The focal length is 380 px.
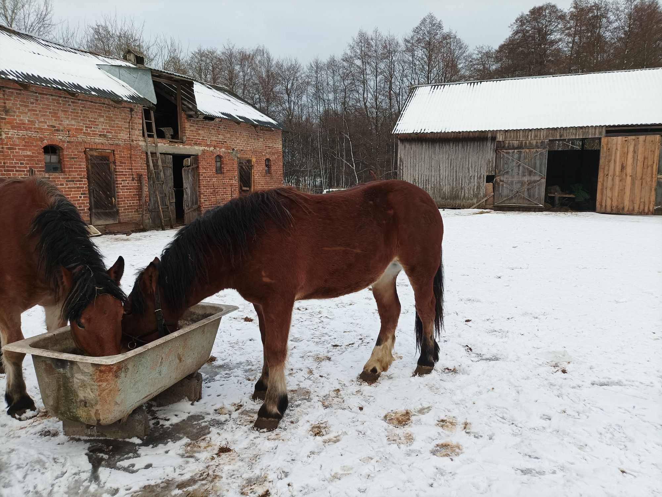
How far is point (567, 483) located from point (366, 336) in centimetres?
249

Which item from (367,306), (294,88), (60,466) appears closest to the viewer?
(60,466)

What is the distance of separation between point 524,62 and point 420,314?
32856 mm

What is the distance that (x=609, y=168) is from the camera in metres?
15.0

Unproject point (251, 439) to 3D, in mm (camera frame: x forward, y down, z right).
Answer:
(2586, 1313, -549)

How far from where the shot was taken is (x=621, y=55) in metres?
25.9

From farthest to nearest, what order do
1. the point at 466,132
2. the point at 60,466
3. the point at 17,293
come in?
the point at 466,132 → the point at 17,293 → the point at 60,466

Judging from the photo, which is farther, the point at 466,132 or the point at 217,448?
the point at 466,132

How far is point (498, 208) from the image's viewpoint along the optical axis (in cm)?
1697

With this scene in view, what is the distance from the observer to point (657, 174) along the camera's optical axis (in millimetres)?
14449

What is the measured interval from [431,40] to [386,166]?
11652mm

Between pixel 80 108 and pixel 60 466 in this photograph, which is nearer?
pixel 60 466

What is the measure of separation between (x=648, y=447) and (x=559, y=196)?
1755 cm

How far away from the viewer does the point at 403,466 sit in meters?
2.28

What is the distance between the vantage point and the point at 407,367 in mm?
3607

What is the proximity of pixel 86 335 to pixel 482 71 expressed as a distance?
119 feet

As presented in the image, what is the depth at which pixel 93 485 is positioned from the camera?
2.17m

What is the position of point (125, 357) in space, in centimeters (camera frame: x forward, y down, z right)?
(216, 62, -118)

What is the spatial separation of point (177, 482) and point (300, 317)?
9.33 ft

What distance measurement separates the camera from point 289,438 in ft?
8.50

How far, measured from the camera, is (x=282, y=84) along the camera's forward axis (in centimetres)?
3597

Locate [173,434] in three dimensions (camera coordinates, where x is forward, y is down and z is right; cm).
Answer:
(264, 130, -111)

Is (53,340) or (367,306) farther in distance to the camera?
(367,306)
